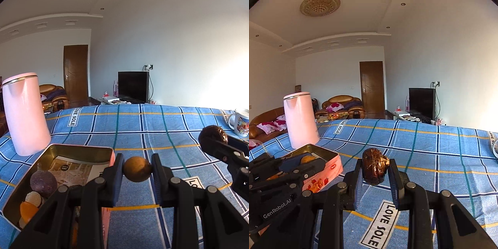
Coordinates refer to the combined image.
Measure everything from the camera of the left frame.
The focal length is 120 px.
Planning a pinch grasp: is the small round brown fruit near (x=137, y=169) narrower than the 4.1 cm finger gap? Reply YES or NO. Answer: YES
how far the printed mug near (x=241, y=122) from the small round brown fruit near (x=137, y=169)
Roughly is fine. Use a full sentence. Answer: The distance from the printed mug near (x=241, y=122) to the small round brown fruit near (x=137, y=169) is 48 cm.
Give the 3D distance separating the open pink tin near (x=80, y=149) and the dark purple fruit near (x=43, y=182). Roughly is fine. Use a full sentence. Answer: Measured in 3D, the distance from the open pink tin near (x=80, y=149) to the dark purple fruit near (x=43, y=182) is 11 cm.
